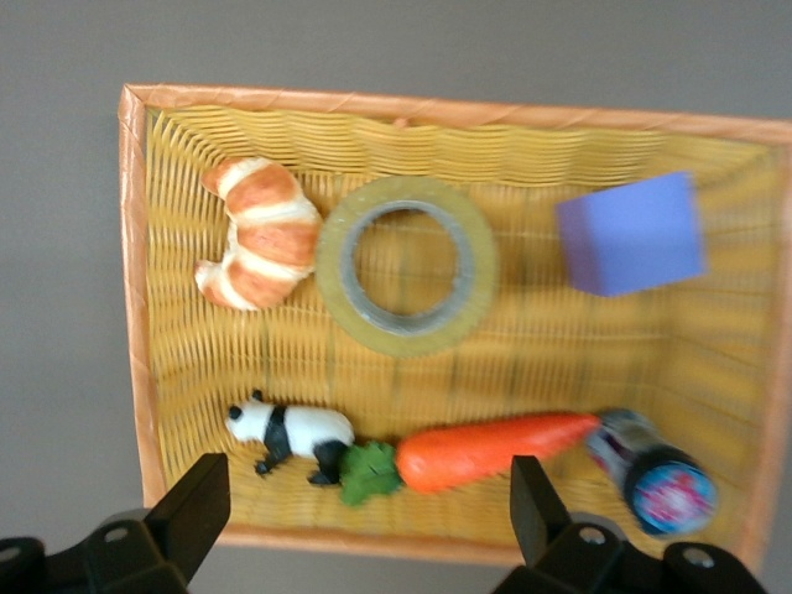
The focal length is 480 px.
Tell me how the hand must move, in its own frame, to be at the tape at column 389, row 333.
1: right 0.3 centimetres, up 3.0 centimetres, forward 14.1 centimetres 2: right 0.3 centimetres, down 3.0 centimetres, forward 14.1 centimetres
1
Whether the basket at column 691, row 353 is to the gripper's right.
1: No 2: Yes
2
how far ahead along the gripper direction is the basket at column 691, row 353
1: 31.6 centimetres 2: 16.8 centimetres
2
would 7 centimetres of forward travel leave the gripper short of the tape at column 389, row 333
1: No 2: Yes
2
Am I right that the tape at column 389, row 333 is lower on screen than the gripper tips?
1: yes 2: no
2
